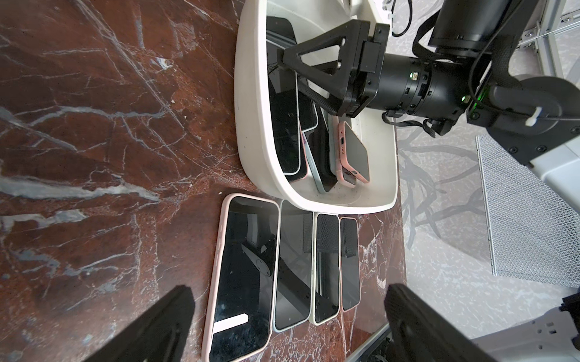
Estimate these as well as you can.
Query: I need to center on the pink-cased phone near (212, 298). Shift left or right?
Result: left
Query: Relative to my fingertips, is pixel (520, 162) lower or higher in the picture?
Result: higher
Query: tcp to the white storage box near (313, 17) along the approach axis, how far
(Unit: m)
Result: roughly 0.312 meters
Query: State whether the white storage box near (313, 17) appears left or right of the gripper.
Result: right
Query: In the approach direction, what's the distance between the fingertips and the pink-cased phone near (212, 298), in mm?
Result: roughly 59 millimeters
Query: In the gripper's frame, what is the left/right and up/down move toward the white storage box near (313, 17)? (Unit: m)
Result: right: 0.037 meters, then up: 0.155 meters
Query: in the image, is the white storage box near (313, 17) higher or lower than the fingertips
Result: higher
